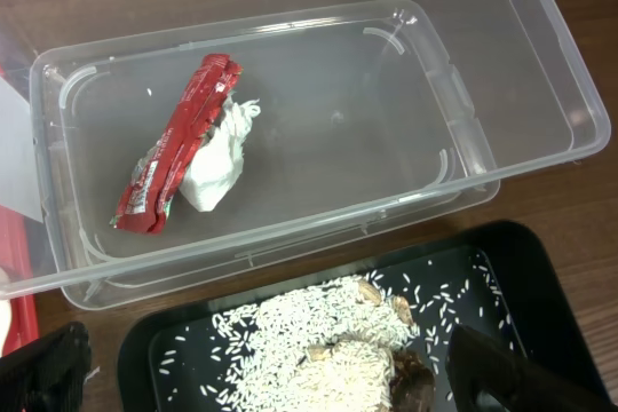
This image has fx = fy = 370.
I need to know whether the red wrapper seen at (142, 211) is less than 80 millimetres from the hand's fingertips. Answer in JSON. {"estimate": false}
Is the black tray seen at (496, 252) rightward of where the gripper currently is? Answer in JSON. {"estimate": true}
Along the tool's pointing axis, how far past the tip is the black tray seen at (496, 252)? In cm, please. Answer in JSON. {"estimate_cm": 15.4}
